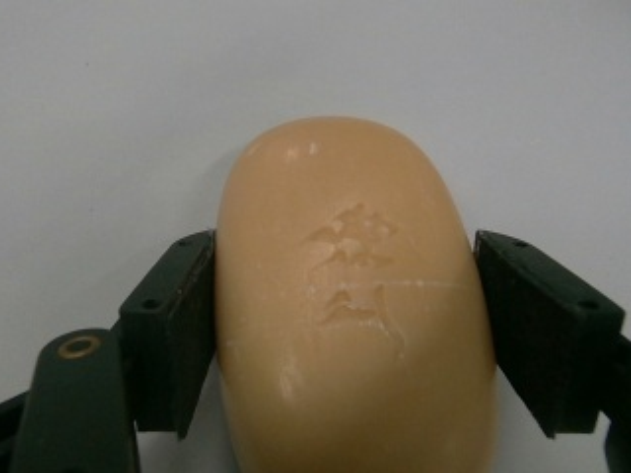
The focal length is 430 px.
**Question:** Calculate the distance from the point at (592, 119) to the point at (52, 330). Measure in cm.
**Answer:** 16.6

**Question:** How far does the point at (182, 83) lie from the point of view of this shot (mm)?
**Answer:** 132

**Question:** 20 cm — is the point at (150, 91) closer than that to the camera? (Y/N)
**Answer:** Y

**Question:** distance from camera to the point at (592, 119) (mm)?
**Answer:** 137

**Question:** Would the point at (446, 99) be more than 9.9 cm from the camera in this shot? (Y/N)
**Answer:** Y

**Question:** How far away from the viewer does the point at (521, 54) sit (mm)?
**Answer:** 146

